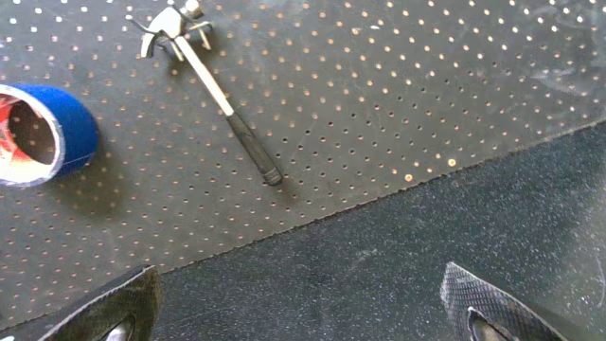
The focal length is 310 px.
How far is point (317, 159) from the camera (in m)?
0.34
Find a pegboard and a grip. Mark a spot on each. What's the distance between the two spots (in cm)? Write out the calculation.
Pegboard: pixel (388, 91), depth ~ 32.4 cm
Grip: pixel (268, 170), depth ~ 33.7 cm
Offset across the image ~ 15.1 cm
Depth offset = 33.7 - 32.4 = 1.3 cm
Distance = sqrt(offset across the image**2 + depth offset**2) = sqrt(15.1**2 + 1.3**2) = 15.2 cm
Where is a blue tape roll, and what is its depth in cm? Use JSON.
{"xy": [68, 117], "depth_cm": 28.4}
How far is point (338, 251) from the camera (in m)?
0.32
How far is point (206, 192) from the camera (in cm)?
35.1
